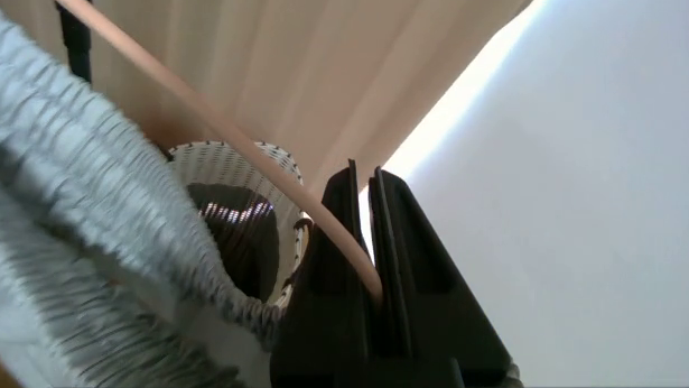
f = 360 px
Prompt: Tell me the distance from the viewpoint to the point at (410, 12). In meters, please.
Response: 0.735

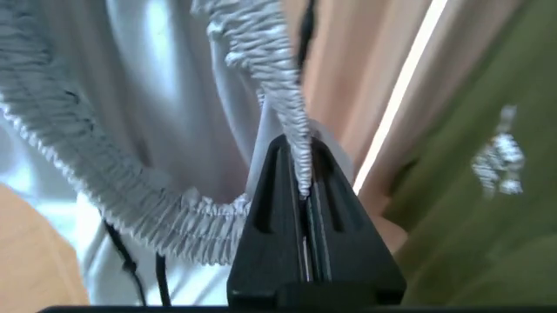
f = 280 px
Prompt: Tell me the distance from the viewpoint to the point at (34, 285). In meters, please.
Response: 0.952

